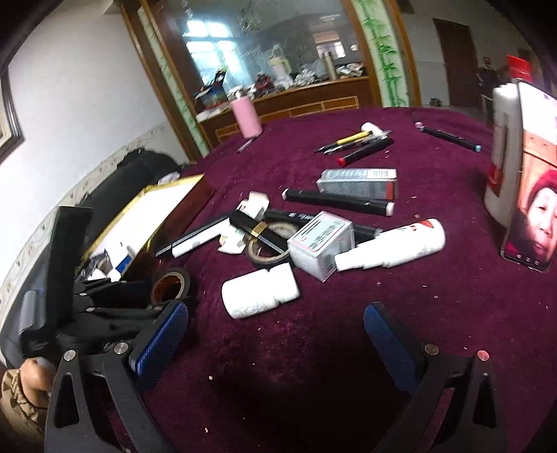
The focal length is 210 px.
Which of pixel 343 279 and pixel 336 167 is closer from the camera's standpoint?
pixel 343 279

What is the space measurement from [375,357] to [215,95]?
151.3cm

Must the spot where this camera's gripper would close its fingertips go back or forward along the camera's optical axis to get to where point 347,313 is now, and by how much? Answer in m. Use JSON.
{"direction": "forward", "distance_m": 0.022}

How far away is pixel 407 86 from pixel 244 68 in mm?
1088

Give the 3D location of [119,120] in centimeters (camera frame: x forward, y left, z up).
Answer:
(113.8, 122.0, 94.4)

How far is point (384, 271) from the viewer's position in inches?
6.51

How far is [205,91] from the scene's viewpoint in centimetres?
107.4

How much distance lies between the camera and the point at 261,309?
163mm

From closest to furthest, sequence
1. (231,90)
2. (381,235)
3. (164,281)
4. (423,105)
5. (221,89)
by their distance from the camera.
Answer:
(381,235) < (164,281) < (231,90) < (423,105) < (221,89)

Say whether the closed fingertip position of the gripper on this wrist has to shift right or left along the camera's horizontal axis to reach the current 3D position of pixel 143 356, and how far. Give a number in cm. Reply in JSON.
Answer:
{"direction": "left", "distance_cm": 5.2}

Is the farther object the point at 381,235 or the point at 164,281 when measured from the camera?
the point at 164,281

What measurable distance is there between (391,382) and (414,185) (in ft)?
0.774

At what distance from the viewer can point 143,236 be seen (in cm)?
36.0

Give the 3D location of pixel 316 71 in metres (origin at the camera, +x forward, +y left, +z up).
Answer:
(0.996, -0.253, 1.042)

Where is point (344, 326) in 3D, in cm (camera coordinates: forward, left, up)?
(14.5, -5.1, -6.4)

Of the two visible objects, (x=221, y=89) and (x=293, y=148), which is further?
(x=221, y=89)

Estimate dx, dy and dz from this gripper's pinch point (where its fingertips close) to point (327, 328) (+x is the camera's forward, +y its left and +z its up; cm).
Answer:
(1.9, -3.8, -3.0)

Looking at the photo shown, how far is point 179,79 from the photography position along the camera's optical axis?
110.1cm

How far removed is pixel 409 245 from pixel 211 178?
1.432 feet

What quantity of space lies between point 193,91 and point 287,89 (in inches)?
29.38

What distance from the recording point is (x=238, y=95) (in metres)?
0.557

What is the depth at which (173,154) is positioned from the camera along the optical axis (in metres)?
1.614

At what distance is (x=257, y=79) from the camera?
1.096m

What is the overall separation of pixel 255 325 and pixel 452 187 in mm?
289

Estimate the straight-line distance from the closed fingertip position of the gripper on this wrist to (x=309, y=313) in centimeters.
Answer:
4.8

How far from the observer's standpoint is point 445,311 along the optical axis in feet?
0.387

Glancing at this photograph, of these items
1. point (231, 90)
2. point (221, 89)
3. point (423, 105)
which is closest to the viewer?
point (231, 90)
